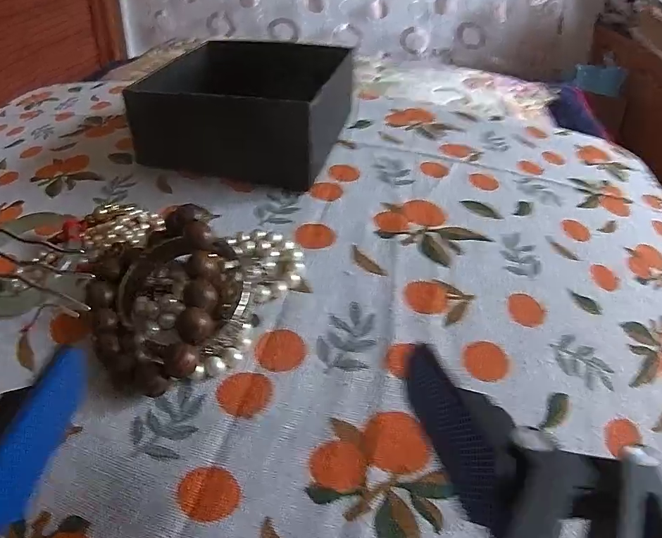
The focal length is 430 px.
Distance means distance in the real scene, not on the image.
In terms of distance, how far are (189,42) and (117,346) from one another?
1.44 meters

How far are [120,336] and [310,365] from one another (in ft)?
0.25

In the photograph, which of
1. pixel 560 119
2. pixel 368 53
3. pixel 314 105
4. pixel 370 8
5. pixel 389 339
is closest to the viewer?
pixel 389 339

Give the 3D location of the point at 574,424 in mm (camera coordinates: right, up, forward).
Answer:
(103, -64, 151)

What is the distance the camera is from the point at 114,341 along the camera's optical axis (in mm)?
155

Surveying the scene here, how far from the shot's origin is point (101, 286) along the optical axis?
0.17 meters

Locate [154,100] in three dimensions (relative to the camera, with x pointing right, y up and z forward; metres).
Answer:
(-0.103, 0.101, 0.230)

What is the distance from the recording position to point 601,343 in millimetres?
181

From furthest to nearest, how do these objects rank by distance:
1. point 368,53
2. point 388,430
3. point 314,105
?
point 368,53
point 314,105
point 388,430

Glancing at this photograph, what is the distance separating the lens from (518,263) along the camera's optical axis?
22.0 centimetres

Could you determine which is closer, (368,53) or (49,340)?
(49,340)

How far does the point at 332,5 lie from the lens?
1821mm

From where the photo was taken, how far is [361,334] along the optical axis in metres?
0.18

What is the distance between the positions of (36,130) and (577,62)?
229.8cm

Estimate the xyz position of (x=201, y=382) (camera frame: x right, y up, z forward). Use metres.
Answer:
(-0.049, -0.045, 0.159)

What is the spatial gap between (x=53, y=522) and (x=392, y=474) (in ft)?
0.39

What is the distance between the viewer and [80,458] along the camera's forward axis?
127mm

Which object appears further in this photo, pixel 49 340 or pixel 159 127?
pixel 159 127

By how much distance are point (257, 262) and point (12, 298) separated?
129mm

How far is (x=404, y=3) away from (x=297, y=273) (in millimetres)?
2039

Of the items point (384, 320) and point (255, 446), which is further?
point (384, 320)

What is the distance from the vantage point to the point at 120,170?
26.9cm

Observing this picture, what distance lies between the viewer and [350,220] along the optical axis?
239 mm
